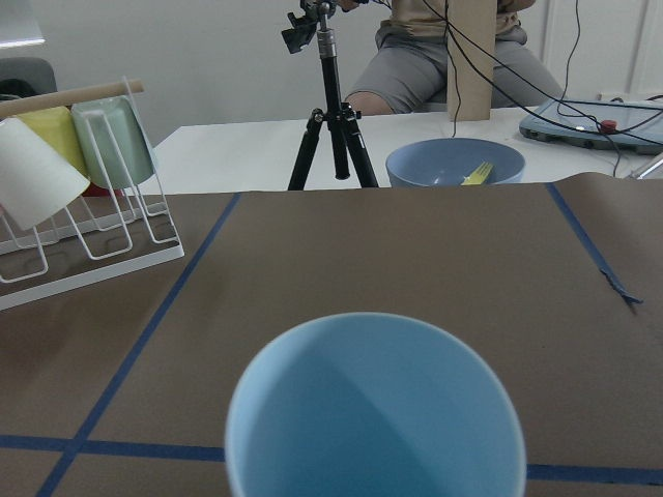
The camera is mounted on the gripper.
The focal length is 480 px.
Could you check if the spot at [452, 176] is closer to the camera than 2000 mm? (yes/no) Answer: Yes
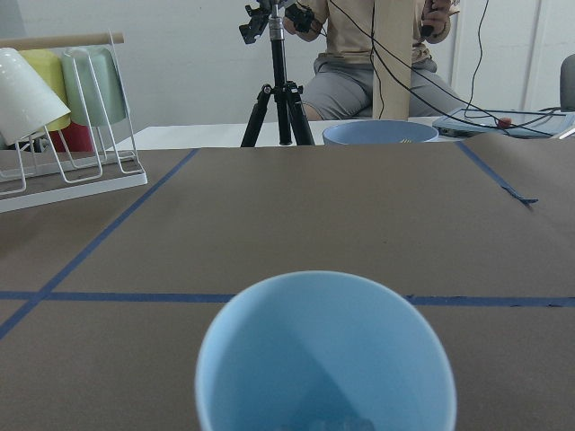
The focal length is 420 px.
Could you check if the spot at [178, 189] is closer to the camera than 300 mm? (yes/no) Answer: No
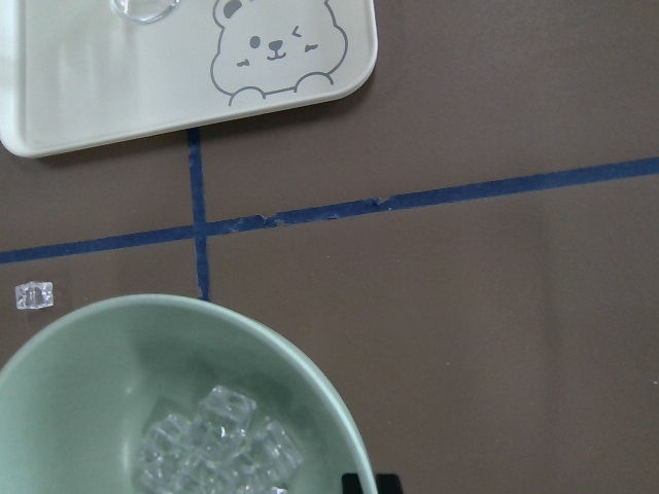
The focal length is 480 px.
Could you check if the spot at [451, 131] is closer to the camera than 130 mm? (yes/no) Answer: No
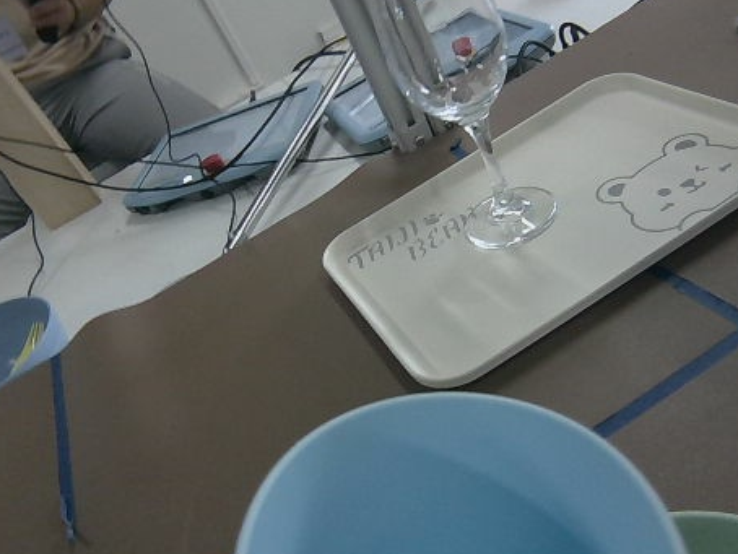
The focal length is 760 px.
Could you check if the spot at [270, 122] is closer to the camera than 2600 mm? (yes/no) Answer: Yes
